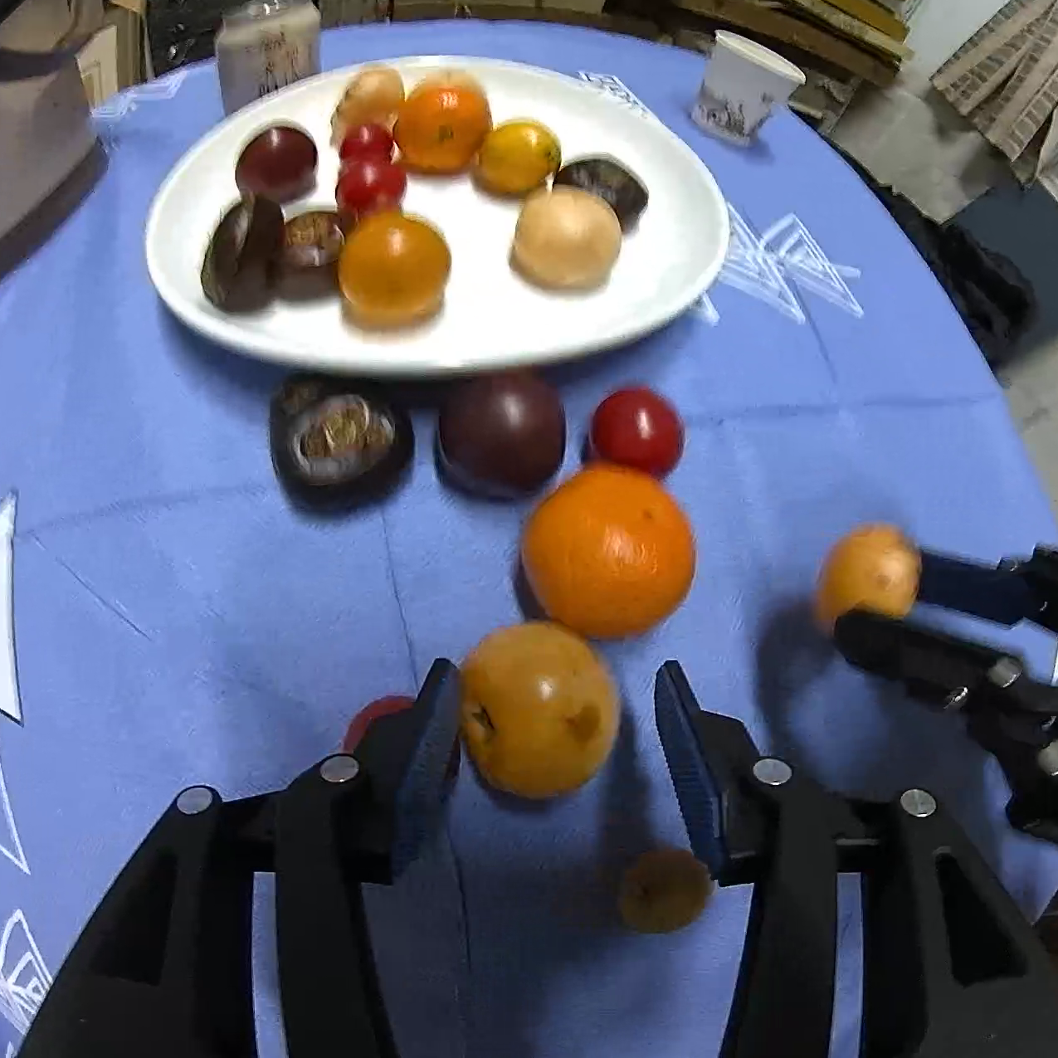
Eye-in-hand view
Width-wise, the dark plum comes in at 0.037 meters.
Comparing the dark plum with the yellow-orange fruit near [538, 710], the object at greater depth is the dark plum.
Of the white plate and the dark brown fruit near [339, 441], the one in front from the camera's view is the dark brown fruit.
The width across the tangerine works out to 0.047 meters.
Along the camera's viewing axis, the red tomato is 0.153 meters out.
